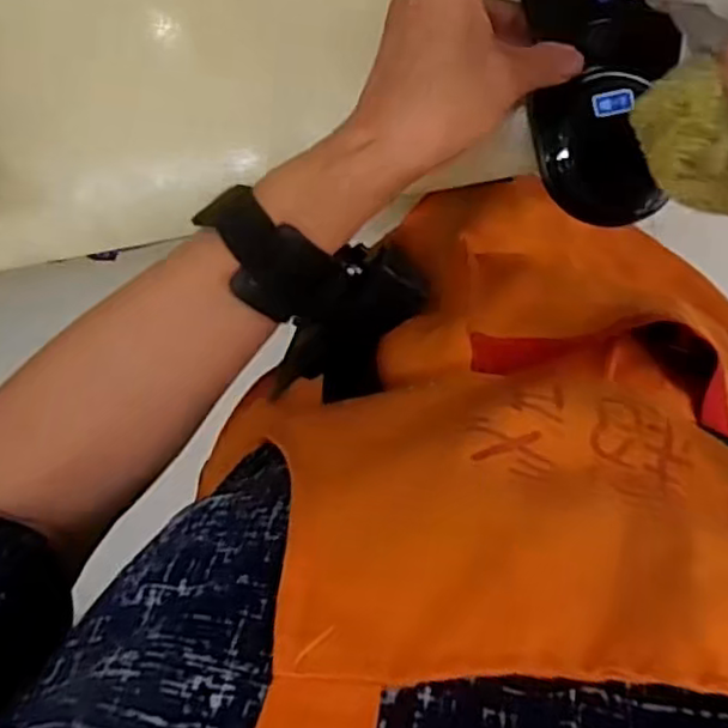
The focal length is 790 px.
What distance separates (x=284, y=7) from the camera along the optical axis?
42.3 cm

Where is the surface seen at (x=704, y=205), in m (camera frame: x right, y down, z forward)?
(0.125, -0.060, 0.279)

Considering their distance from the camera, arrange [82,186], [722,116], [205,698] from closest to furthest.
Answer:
[205,698]
[722,116]
[82,186]

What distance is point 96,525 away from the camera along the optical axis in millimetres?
349

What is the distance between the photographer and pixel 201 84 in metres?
0.442

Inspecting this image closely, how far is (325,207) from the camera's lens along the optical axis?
1.011 ft

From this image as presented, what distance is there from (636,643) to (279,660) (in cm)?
8.2

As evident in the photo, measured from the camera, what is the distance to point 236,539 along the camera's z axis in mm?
239

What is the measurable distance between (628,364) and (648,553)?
204mm

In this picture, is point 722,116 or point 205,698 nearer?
point 205,698

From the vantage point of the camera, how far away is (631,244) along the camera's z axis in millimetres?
663

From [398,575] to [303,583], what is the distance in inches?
0.95

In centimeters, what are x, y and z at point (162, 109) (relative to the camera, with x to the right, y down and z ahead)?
(-11.8, -15.3, 44.9)

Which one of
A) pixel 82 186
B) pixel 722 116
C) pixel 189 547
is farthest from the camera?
pixel 82 186

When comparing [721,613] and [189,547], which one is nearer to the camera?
[721,613]

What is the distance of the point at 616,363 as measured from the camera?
41.2 cm

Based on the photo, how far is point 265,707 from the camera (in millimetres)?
191

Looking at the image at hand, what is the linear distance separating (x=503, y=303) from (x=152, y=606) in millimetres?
280

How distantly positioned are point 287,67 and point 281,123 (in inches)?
1.28

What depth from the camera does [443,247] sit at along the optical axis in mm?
523

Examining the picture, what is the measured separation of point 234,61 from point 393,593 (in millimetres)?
334

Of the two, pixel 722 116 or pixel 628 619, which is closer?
pixel 628 619

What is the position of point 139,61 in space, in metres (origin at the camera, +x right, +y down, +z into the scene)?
(-0.131, -0.179, 0.442)
